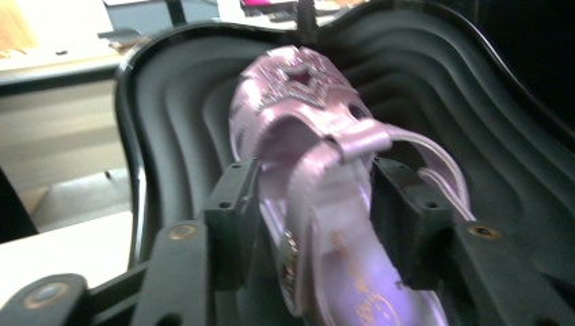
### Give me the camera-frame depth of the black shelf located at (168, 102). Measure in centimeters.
19.9 cm

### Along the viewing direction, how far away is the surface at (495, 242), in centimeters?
6.4 cm

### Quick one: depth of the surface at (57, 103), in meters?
1.220 m

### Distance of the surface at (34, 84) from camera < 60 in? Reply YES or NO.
YES

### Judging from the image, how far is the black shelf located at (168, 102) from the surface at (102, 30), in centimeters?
182.4 cm

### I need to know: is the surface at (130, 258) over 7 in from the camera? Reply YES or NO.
NO

